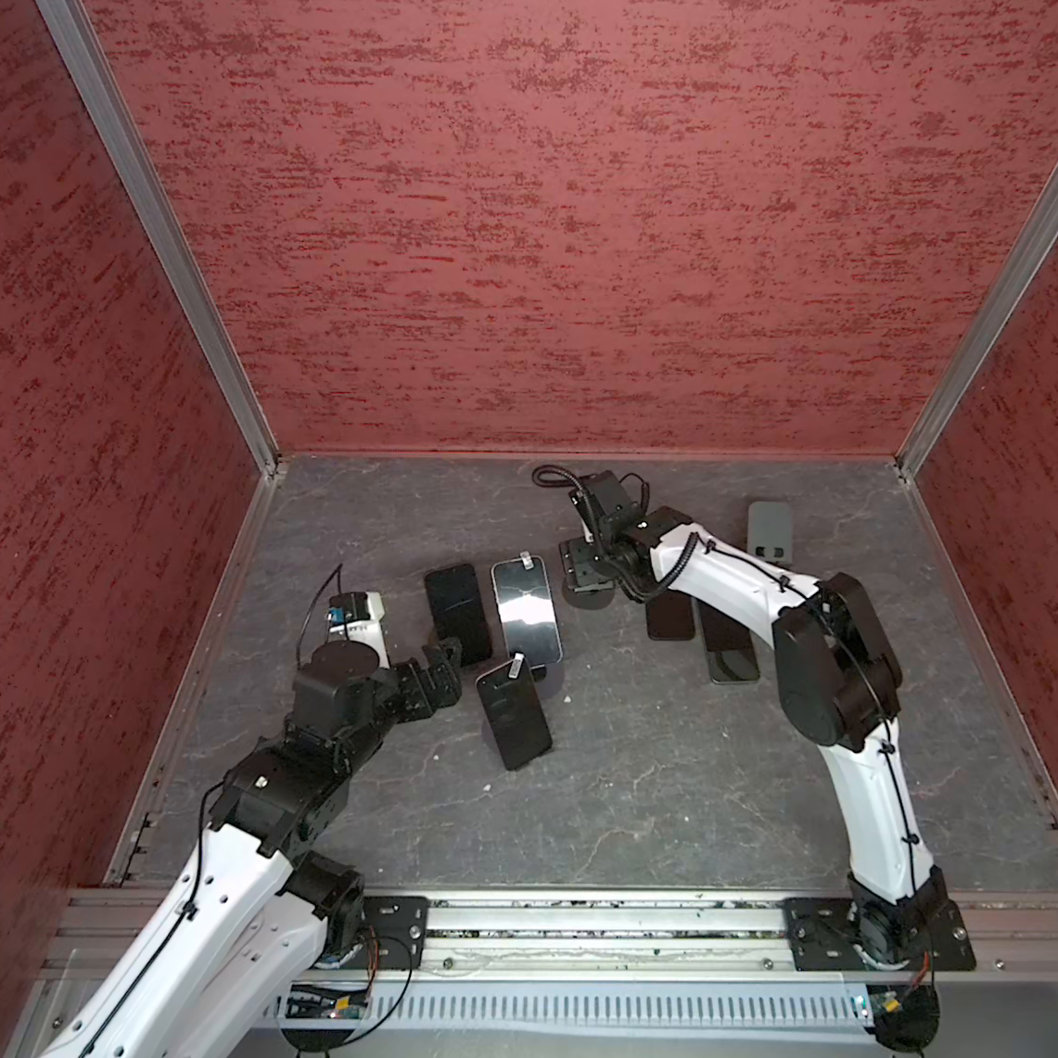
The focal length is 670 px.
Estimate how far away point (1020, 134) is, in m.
0.842
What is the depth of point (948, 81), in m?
0.790
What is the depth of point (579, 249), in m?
0.948
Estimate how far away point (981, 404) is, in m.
1.075
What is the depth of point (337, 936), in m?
0.664
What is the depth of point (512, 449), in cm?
126.3
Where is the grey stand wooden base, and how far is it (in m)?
(770, 522), 1.038 m
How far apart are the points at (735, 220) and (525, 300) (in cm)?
31.6
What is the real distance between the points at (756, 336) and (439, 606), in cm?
64.5
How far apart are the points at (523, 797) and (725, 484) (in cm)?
64.2
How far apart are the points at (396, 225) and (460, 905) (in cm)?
87.4
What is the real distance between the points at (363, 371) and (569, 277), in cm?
38.5
